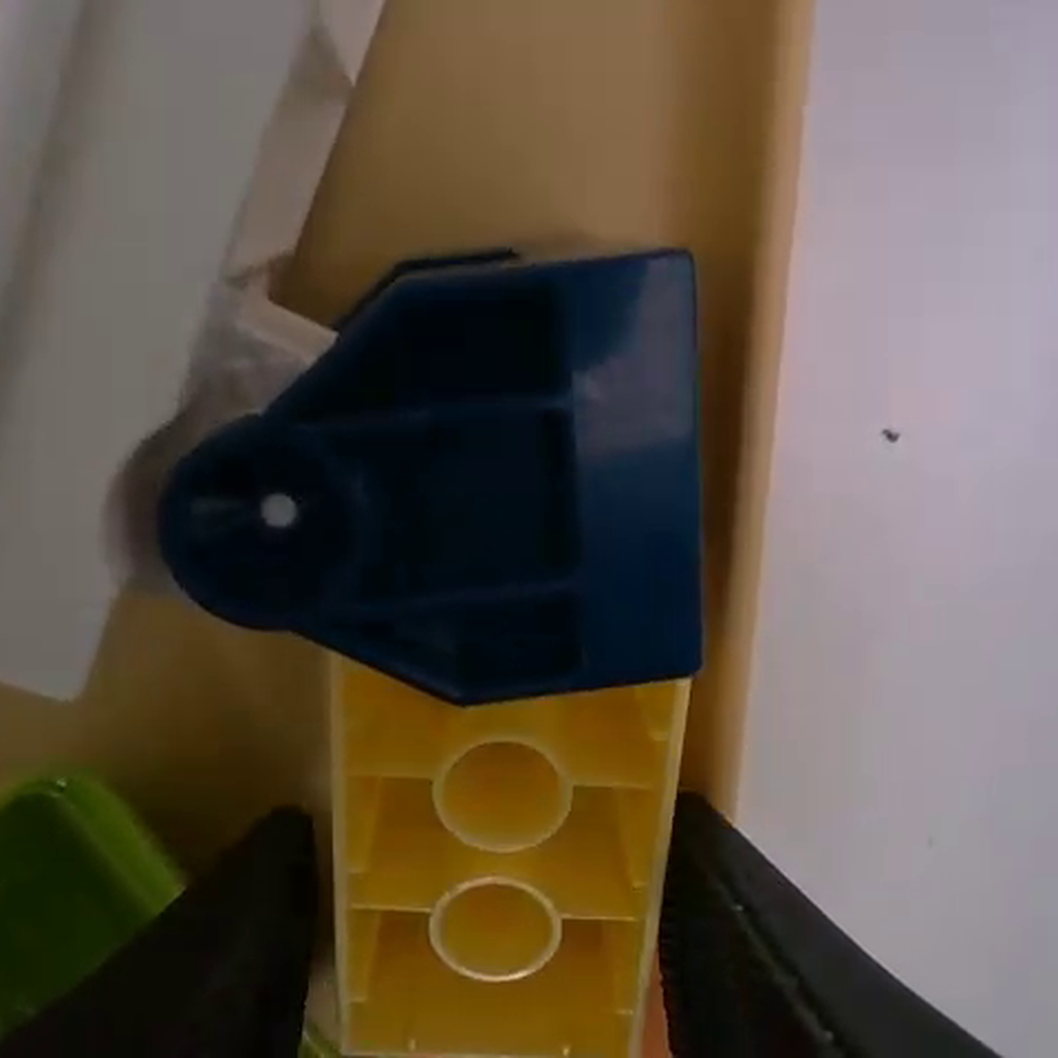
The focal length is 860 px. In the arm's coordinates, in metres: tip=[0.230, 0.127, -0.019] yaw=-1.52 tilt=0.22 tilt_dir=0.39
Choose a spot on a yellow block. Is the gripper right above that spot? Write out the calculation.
Yellow block: at (499, 884)
Going straight down, the gripper lands at: (488, 849)
Gap right in the image ≈ 0.002 m
Gap up in the image ≈ 0.003 m
Image right, in the arm's axes = (cos(yaw), sin(yaw)) = (cos(-1.52), sin(-1.52)) = (0.051, -0.999)
Image up, in the arm's axes = (-sin(yaw), cos(yaw)) = (0.999, 0.051)
Move = gap right × image right + gap up × image up = 0.002 × (0.051, -0.999) + 0.003 × (0.999, 0.051) = (0.003, -0.002) m
Target = tip + move = (0.230, 0.127) + (0.003, -0.002) = (0.233, 0.125) m
Distance to move = √(0.003² + (-0.002)²) = 0.004 m
Lined up (within 0.02 m)? 0.004 < 0.02, so yes
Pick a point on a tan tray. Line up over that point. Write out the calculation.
Tan tray: at (776, 239)
Going straight down, the gripper lands at: (488, 849)
Gap right in the image ≈ 0.029 m
Gap up in the image ≈ 0.065 m
Image right, in the arm's axes = (cos(yaw), sin(yaw)) = (cos(-1.52), sin(-1.52)) = (0.051, -0.999)
Image up, in the arm's axes = (-sin(yaw), cos(yaw)) = (0.999, 0.051)
Move = gap right × image right + gap up × image up = 0.029 × (0.051, -0.999) + 0.065 × (0.999, 0.051) = (0.066, -0.026) m
Target = tip + move = (0.230, 0.127) + (0.066, -0.026) = (0.296, 0.101) m
Distance to move = √(0.066² + (-0.026)²) = 0.071 m
Lined up already (within 0.02 m)? 0.071 ≥ 0.02, so no
